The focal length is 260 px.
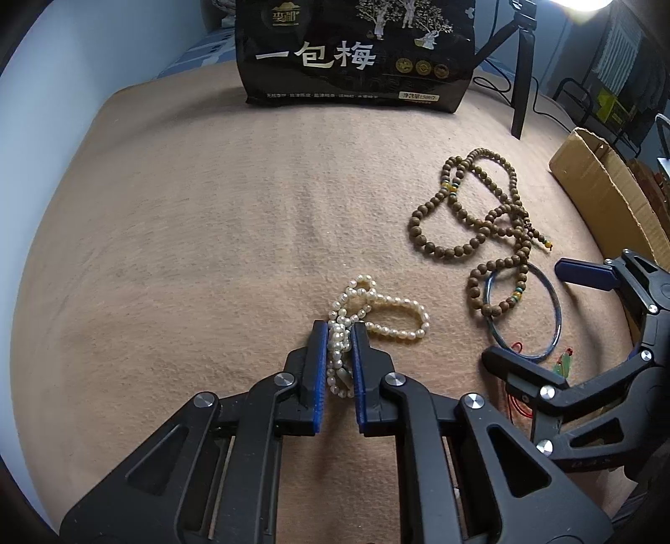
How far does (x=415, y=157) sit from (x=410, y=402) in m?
0.183

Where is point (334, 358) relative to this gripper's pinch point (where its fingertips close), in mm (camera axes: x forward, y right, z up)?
(-19, 0, -8)

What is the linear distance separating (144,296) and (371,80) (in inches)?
10.33

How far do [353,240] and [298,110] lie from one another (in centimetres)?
15.6

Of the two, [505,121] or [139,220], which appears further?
[505,121]

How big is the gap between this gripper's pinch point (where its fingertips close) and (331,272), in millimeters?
31

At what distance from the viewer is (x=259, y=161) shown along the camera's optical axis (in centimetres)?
17.7

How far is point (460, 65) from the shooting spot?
0.612 feet

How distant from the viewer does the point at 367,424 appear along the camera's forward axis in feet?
0.203

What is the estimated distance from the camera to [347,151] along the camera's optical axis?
18.7cm

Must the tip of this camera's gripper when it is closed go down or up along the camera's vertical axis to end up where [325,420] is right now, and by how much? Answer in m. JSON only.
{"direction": "down", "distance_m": 0.038}

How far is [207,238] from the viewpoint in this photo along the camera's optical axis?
144mm

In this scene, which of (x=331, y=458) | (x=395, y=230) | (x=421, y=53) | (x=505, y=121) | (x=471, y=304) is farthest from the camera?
(x=505, y=121)

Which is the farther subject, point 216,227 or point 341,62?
point 341,62

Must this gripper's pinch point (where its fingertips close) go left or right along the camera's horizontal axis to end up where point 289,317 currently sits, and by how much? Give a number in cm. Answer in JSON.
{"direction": "left", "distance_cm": 2.3}

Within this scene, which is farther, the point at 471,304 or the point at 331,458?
the point at 471,304

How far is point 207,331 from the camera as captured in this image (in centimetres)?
11.9

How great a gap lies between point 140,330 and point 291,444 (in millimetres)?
105

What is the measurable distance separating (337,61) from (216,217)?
183 millimetres

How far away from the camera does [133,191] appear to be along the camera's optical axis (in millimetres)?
161

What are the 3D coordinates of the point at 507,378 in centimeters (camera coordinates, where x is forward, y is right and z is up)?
(10.1, 8.8, -5.9)

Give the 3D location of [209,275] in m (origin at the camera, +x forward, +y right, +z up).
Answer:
(0.133, -0.071, -0.007)

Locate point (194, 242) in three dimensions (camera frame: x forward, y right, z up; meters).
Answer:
(0.143, -0.087, 0.013)

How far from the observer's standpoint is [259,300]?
12.9cm

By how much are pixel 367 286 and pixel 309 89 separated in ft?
0.654

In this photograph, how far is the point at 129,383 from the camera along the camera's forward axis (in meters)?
0.099

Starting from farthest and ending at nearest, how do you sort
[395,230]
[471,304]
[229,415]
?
[395,230], [471,304], [229,415]
